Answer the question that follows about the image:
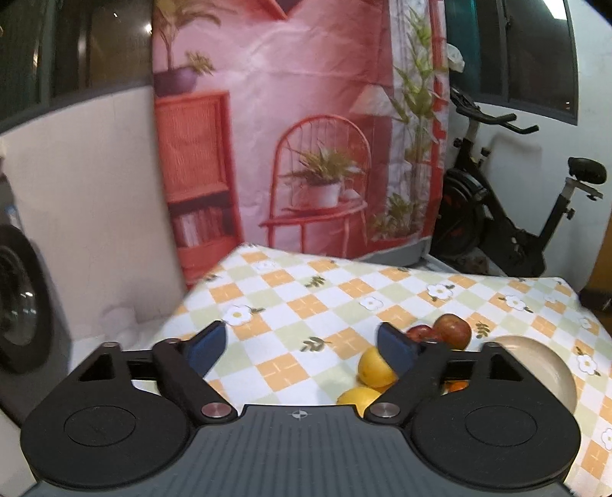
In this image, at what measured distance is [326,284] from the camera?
56.8 cm

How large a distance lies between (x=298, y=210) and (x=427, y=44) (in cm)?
97.9

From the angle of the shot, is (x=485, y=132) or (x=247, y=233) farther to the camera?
(x=485, y=132)

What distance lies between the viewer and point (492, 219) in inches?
46.92

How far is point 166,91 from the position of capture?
2.021ft

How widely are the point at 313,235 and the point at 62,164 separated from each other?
1.021 m

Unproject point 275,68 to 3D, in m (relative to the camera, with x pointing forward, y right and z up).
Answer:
(0.728, -0.076, 0.574)

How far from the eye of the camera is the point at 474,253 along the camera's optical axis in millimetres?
1397

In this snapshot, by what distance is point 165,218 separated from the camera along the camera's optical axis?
1.036m

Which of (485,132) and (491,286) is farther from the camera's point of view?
(485,132)

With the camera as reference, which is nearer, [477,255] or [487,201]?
[487,201]

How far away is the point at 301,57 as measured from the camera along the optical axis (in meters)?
0.744

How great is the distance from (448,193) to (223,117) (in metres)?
1.199

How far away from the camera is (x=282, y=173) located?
90.3 centimetres

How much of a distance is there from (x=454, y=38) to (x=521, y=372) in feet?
7.362

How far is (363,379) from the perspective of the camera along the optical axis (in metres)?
0.333

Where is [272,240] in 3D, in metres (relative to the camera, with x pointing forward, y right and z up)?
(1.000, -0.097, 0.062)

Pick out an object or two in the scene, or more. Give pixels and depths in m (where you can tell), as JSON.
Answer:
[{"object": "cream plate", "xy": [551, 367]}, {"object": "checked tablecloth", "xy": [306, 306], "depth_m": 0.507}, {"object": "yellow orange", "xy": [373, 367], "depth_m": 0.324}]
